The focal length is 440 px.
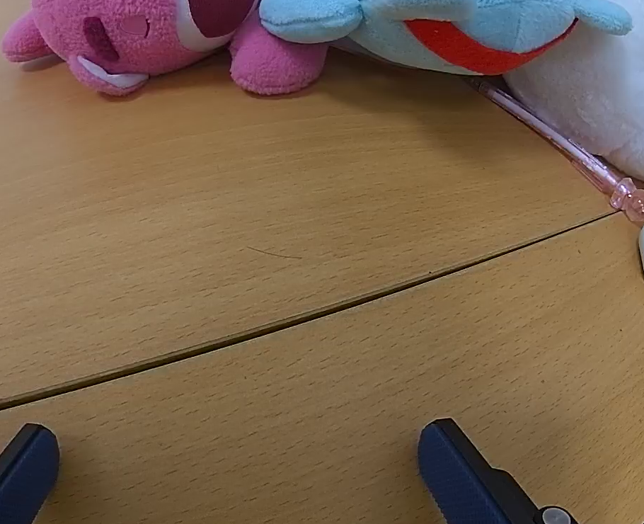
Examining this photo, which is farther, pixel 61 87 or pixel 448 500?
pixel 61 87

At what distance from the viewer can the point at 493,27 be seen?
15.2 centimetres

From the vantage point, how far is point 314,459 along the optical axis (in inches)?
4.29

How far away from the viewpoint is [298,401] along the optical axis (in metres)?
0.119

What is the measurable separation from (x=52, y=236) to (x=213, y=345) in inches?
3.24

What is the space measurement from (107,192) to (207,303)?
7.4cm

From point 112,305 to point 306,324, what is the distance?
0.210 feet

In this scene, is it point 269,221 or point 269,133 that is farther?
point 269,133

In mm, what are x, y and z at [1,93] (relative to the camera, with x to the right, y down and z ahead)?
(-211, -124, 223)

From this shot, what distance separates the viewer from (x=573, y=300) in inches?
6.39

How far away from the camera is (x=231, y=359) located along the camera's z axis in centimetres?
12.4

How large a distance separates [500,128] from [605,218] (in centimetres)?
8.3

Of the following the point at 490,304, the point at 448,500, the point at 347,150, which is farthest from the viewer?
the point at 347,150

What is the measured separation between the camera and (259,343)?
0.425 ft

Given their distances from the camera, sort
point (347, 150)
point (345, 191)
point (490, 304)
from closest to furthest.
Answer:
point (490, 304) < point (345, 191) < point (347, 150)

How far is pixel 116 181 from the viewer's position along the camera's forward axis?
0.559ft

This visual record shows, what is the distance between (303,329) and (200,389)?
0.121 ft

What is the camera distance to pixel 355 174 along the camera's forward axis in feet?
0.626

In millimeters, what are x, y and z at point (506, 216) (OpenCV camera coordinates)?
(86, -22, 189)

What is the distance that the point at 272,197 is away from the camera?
174 mm

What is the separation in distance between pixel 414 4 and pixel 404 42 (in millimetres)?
31

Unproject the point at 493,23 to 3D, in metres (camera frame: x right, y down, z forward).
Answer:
(0.074, -0.097, 0.150)
